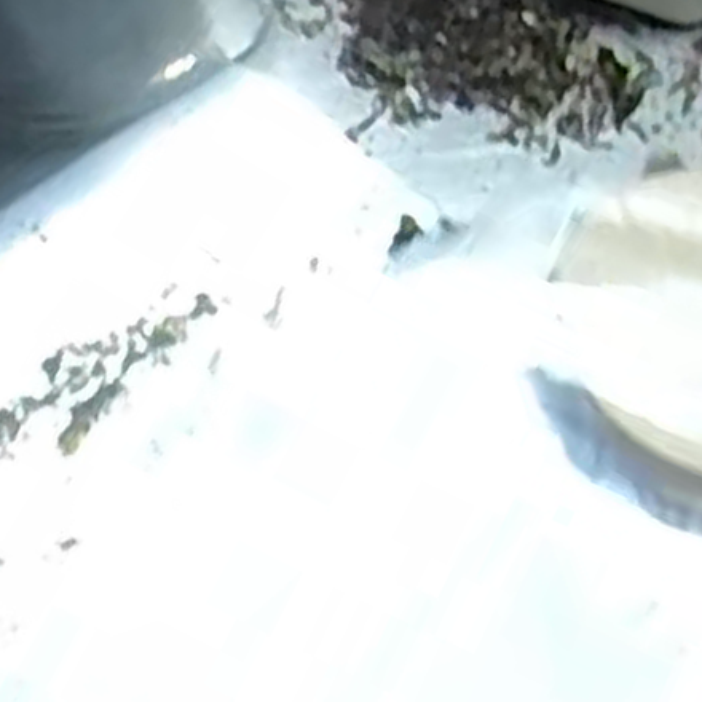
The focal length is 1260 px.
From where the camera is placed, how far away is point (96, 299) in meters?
0.598

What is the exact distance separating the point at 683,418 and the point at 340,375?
15.4 cm

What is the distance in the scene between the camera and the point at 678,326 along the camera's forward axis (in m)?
0.555

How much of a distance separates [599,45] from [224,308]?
9.99 inches

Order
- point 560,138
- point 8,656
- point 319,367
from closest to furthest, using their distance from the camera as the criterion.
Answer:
point 8,656 → point 319,367 → point 560,138

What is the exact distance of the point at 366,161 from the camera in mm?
645

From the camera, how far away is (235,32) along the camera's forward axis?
2.154 feet

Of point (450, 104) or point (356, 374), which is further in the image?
point (450, 104)

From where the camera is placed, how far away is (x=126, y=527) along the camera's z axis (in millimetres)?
556

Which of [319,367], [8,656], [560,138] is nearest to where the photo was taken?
[8,656]

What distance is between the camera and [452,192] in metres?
0.635

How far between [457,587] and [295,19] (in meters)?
0.331

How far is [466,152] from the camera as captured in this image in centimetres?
64.7

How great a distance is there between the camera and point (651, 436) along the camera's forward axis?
53.8 centimetres

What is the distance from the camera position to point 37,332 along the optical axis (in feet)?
1.932

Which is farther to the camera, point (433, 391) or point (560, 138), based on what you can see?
point (560, 138)

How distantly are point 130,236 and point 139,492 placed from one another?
0.413 feet

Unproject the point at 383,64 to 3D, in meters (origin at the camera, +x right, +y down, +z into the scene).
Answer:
(0.018, -0.154, 0.665)

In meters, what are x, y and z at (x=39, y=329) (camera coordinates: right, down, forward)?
(-0.145, -0.010, 0.589)

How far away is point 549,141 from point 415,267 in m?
0.113

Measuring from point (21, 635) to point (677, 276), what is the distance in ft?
1.058

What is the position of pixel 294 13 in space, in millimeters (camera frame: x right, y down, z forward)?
(-32, -188, 688)

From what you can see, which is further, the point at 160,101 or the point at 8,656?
the point at 160,101
